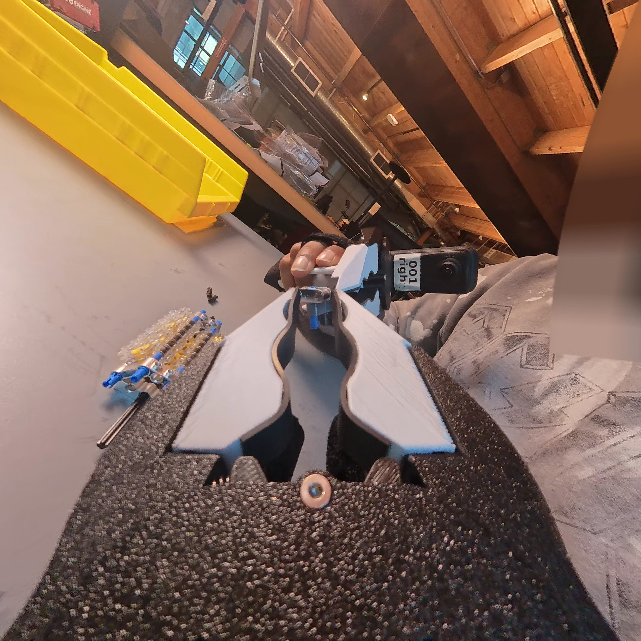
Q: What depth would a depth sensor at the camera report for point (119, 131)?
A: Depth: 0.31 m.
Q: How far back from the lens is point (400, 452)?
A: Roughly 0.06 m.
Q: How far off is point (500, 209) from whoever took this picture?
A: Looks like 4.05 m.
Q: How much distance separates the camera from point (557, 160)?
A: Close to 3.63 m.
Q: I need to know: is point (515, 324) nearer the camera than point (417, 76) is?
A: Yes.
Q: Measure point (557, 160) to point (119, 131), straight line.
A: They're about 5.15 m apart.
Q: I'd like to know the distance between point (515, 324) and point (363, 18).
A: Just about 4.20 m.
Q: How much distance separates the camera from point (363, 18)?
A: Close to 2.92 m.
